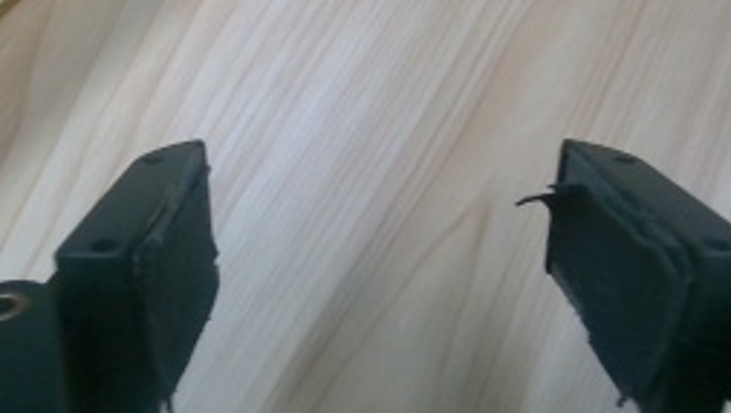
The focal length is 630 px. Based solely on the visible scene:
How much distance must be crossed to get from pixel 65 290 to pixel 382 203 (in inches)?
3.08

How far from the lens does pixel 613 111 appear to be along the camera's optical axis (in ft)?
0.475

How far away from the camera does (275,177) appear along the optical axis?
0.144m

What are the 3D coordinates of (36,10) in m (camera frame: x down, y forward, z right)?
(-0.056, 0.172, -0.093)

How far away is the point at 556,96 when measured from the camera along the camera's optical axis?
0.147 meters

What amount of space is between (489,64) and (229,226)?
7.3cm

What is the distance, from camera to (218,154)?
14.8 centimetres

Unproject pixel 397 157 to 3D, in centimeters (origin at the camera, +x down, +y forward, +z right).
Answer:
(-1.1, 14.4, 0.7)

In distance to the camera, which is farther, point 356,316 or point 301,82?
point 301,82

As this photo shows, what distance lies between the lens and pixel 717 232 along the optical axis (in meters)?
0.072

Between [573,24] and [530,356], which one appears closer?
[530,356]

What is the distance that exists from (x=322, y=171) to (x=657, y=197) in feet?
0.257

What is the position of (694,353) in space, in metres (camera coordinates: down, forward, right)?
(0.017, 0.072, 0.037)

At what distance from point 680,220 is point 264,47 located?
0.114 m

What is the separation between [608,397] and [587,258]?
42 millimetres

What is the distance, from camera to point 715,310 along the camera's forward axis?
7.0cm

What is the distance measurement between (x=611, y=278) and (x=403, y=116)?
7.5 centimetres

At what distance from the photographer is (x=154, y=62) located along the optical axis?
0.161 meters

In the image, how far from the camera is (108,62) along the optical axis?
0.162m

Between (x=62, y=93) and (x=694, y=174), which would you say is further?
(x=62, y=93)

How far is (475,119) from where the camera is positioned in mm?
146
